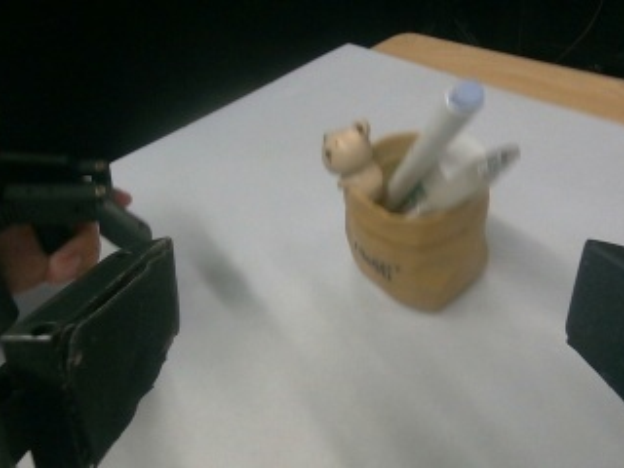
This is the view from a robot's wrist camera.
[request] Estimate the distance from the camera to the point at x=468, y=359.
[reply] approximately 21.9 cm
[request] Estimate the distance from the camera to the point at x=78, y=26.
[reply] approximately 77.1 cm
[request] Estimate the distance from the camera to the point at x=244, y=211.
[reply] approximately 36.2 cm
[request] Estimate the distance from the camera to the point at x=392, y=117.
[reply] approximately 41.0 cm
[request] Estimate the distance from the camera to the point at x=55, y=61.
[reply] approximately 77.6 cm
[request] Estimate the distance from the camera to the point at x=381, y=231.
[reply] approximately 21.2 cm
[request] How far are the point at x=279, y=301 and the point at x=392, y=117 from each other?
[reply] approximately 22.6 cm
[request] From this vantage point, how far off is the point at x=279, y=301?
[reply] approximately 28.2 cm
